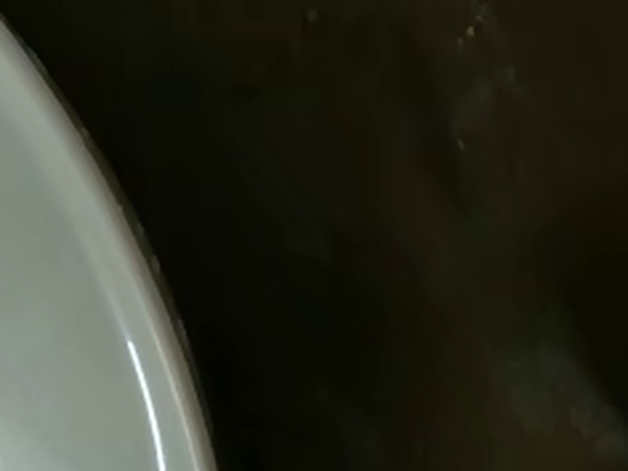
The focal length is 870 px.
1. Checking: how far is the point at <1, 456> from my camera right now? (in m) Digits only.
0.104
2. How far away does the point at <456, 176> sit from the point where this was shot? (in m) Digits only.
0.090
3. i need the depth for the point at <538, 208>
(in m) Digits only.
0.089
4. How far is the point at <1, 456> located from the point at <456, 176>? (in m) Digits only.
0.065
